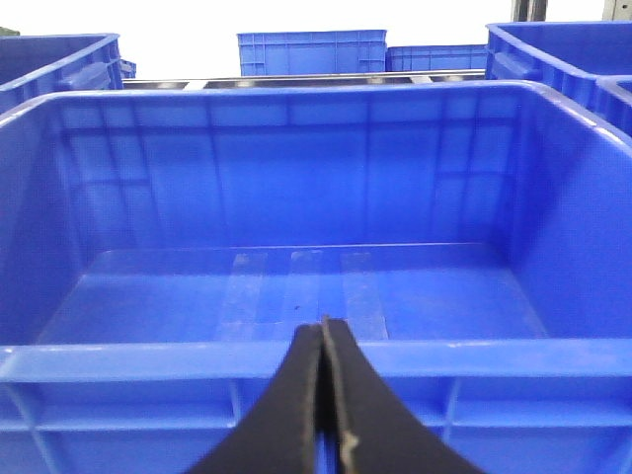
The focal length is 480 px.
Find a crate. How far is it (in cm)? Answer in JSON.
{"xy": [303, 51], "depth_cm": 120.3}
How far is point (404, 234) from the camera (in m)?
0.47
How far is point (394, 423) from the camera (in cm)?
7.3
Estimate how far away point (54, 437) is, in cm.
17.0
